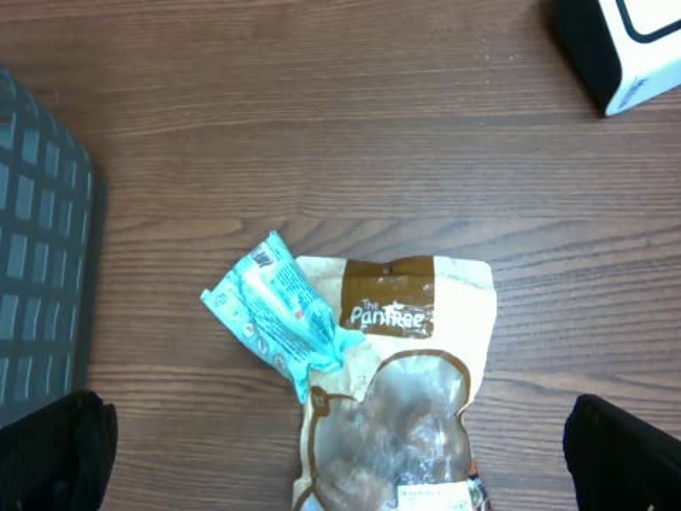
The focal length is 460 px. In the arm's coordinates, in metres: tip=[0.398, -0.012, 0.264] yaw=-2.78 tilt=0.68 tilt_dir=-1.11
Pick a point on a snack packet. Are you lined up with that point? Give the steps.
Snack packet: pixel (385, 439)
Going straight down, the gripper lands at: (351, 376)
Error right in the image ≈ 0.024 m
Error up in the image ≈ -0.042 m
Image right, in the arm's axes = (cos(yaw), sin(yaw)) = (cos(-2.78), sin(-2.78)) = (-0.935, -0.354)
Image up, in the arm's axes = (-sin(yaw), cos(yaw)) = (0.354, -0.935)
Move = error right × image right + error up × image up = 0.024 × (-0.935, -0.354) + (-0.042) × (0.354, -0.935) = (-0.037, 0.031) m
New position = tip + move = (0.398, -0.012) + (-0.037, 0.031) = (0.361, 0.019) m
Distance to move = √((-0.037)² + 0.031²) = 0.048 m
Lined up (within 0.02 m)? 0.048 ≥ 0.02, so no
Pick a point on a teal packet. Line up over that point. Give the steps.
Teal packet: pixel (264, 303)
Going straight down, the gripper lands at: (351, 376)
Error right in the image ≈ -0.063 m
Error up in the image ≈ 0.051 m
Image right, in the arm's axes = (cos(yaw), sin(yaw)) = (cos(-2.78), sin(-2.78)) = (-0.935, -0.354)
Image up, in the arm's axes = (-sin(yaw), cos(yaw)) = (0.354, -0.935)
Move = error right × image right + error up × image up = -0.063 × (-0.935, -0.354) + 0.051 × (0.354, -0.935) = (0.077, -0.025) m
New position = tip + move = (0.398, -0.012) + (0.077, -0.025) = (0.475, -0.037) m
Distance to move = √(0.077² + (-0.025)²) = 0.081 m
Lined up before moving (within 0.02 m)? 0.081 ≥ 0.02, so no
